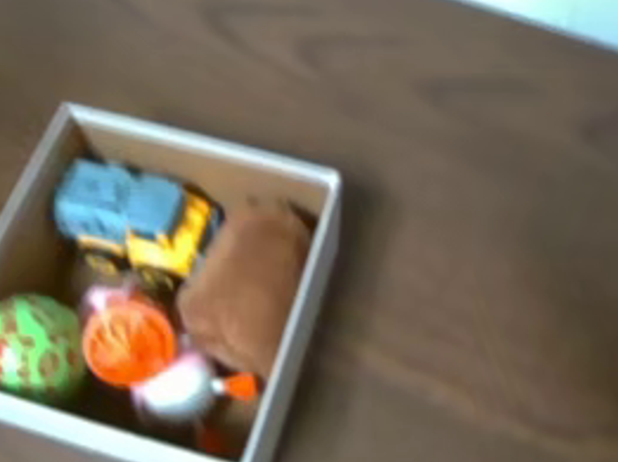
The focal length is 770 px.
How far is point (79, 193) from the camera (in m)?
0.499
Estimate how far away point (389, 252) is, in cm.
55.9
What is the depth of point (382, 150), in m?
0.600
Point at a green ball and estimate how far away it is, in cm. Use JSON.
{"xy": [27, 335], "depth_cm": 42.5}
